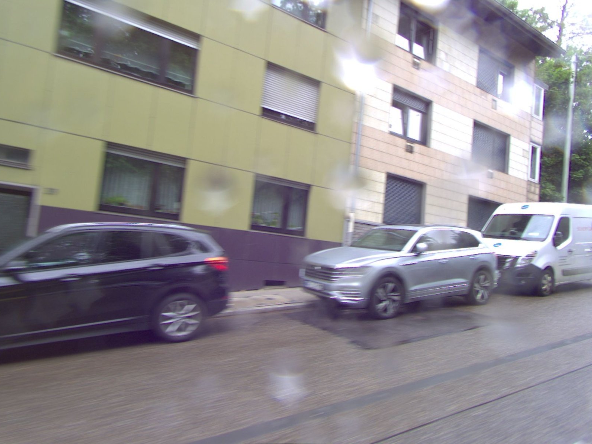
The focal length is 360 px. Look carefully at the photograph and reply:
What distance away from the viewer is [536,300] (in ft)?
28.3

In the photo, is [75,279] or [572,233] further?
[572,233]

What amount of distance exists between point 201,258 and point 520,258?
814cm

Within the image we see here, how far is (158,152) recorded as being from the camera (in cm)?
784

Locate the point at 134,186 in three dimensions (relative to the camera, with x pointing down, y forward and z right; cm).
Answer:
(-76, 802, -359)

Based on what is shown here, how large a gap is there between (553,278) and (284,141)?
789cm

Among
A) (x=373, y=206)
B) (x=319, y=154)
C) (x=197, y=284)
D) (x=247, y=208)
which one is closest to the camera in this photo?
(x=197, y=284)

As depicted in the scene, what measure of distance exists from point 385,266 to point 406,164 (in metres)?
6.18

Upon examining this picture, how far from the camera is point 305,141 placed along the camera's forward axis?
9.77 metres

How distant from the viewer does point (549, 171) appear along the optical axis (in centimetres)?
1966

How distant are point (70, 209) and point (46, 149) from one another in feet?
3.80

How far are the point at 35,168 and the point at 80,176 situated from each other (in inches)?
29.0

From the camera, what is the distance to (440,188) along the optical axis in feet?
41.3

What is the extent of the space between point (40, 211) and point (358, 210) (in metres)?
7.70

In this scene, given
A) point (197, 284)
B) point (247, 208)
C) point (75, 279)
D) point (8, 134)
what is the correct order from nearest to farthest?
point (75, 279) → point (197, 284) → point (8, 134) → point (247, 208)

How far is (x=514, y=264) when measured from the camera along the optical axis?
30.8 feet

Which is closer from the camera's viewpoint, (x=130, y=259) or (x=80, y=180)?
(x=130, y=259)

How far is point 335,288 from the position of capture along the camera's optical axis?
641 centimetres

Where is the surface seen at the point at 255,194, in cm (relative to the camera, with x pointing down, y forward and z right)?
(-71, 954, -107)

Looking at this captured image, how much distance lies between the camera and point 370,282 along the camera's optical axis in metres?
6.42

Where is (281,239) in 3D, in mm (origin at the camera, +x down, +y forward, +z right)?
(439, 9322, -376)

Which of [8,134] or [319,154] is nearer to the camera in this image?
[8,134]

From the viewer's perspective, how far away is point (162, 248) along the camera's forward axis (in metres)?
5.10
